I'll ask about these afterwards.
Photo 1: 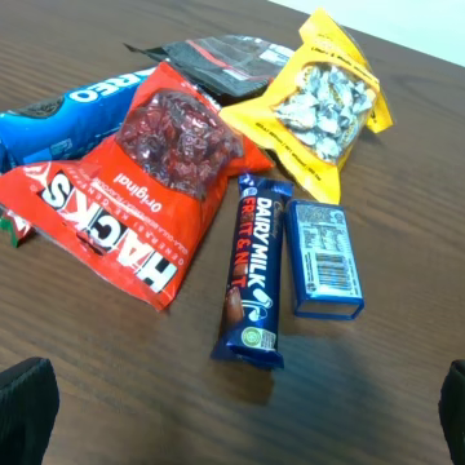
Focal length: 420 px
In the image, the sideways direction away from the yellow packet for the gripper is left.
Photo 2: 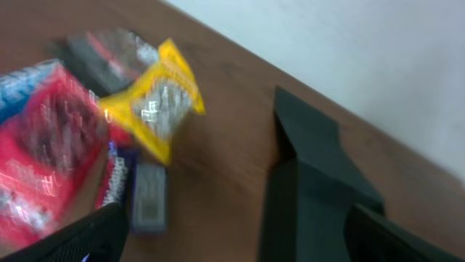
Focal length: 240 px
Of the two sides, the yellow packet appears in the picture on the left.
